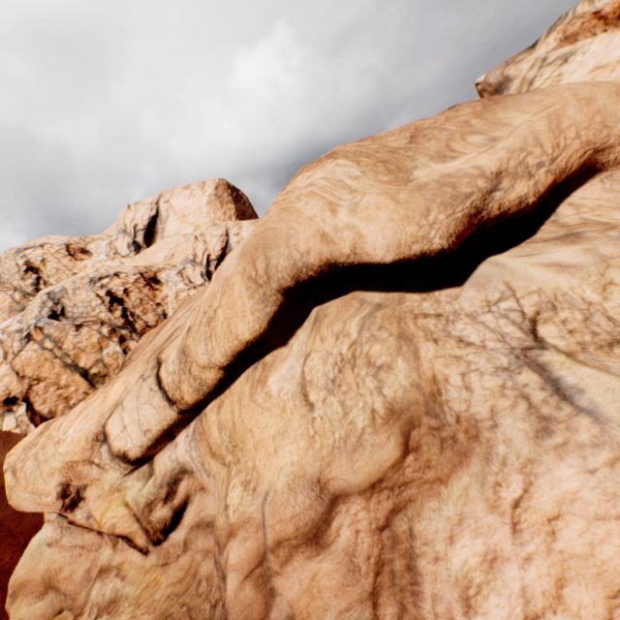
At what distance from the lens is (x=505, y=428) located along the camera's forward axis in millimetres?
4594

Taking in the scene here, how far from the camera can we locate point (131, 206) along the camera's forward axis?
74.6 m

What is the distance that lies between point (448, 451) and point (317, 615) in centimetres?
388

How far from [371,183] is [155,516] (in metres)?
9.62

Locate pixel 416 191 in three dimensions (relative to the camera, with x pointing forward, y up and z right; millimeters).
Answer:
(6207, 2376, 2124)

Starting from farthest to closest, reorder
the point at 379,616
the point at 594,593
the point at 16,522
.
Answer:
the point at 16,522 > the point at 379,616 > the point at 594,593

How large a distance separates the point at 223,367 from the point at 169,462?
3443mm

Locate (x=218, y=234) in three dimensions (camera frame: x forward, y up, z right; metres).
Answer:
(44.91, 10.88, -13.26)

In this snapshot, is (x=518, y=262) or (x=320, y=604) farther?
(x=518, y=262)

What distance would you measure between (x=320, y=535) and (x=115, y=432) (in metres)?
6.06

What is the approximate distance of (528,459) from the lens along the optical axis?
4082 millimetres

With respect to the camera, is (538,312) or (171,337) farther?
(171,337)

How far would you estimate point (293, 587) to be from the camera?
574 cm

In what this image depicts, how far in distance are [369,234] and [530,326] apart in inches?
136

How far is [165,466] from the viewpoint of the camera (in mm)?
8297

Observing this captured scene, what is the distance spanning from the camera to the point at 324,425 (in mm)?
6422

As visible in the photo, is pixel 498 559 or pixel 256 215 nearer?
pixel 498 559

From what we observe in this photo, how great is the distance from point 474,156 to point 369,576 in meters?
8.16

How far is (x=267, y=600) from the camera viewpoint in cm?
620

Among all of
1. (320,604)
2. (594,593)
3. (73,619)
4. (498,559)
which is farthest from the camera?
(73,619)

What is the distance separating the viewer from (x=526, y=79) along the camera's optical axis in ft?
77.7

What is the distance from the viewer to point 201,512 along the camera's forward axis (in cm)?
788

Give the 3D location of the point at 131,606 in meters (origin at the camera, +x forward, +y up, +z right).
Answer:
(8.23, -7.88, -4.74)
